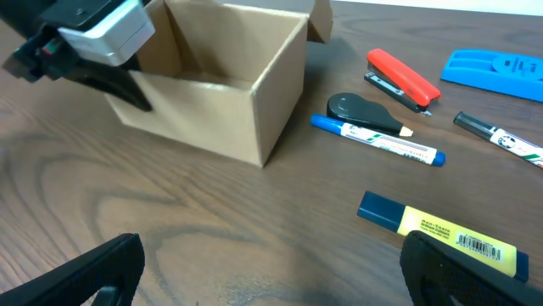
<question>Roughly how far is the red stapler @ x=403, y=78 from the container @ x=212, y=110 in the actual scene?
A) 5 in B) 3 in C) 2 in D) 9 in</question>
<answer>D</answer>
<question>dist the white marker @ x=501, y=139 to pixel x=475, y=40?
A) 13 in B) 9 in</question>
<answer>B</answer>
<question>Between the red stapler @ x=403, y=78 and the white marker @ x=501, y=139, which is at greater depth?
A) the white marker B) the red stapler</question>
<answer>B</answer>
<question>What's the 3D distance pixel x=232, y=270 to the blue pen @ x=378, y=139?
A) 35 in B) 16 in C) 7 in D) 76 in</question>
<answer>C</answer>
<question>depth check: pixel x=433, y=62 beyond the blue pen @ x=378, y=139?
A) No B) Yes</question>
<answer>B</answer>
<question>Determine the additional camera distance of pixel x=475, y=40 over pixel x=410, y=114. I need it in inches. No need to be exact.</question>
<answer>4 in.</answer>
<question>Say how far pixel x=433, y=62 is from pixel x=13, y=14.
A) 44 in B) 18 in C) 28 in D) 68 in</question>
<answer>B</answer>
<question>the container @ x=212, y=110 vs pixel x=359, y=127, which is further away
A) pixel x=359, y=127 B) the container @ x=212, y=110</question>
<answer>A</answer>
